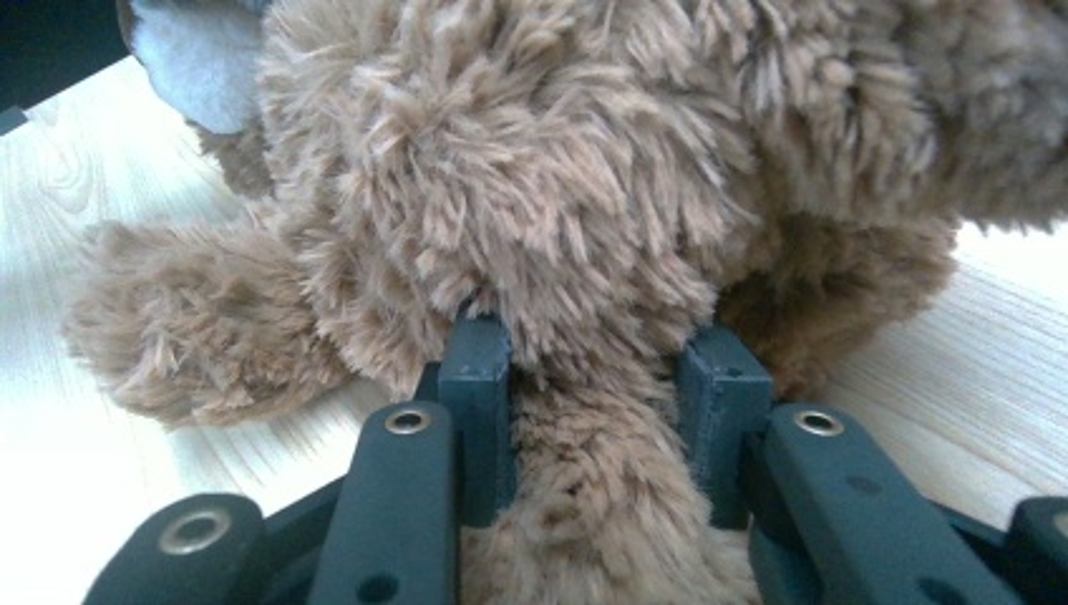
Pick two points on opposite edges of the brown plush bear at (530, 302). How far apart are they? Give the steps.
Real size ≈ 17.5 cm
Edges: (76, 302), (925, 302)
Apparent size = 925 − 76 = 849 px
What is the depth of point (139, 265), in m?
0.126
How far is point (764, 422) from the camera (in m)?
0.075
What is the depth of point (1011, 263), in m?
0.136
